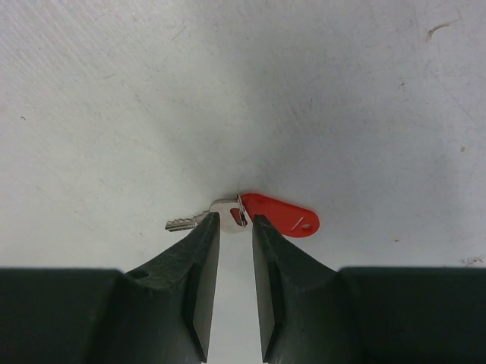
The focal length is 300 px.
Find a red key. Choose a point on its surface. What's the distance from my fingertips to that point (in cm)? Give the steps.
Where the fingertips would meet: at (235, 218), depth ≈ 14.9 cm
Red key: at (294, 221), depth ≈ 16.0 cm
Ahead = object depth − fingertip depth = 16.0 − 14.9 = 1.1 cm
Right of the fingertips ≈ 3.1 cm
Down from the fingertips ≈ 0.3 cm
Total distance = √(ahead² + right² + down²) = √(1.1² + 3.1² + 0.3²) = 3.3 cm
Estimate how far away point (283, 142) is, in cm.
13.2
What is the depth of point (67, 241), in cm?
20.0
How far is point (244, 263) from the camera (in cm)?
20.1
